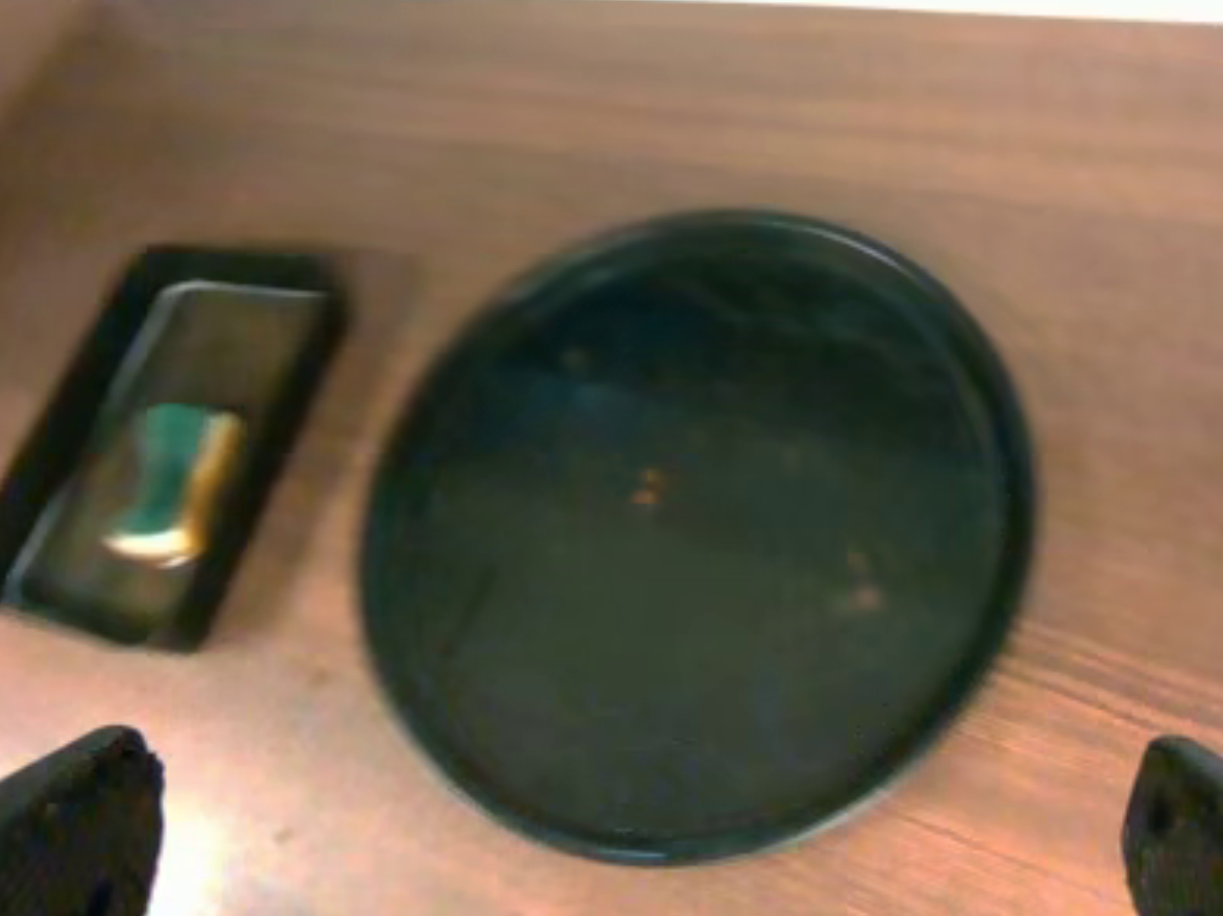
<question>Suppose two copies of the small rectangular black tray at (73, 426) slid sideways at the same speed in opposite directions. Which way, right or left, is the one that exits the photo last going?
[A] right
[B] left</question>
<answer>A</answer>
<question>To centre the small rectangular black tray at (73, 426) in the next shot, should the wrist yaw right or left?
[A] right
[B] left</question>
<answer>B</answer>
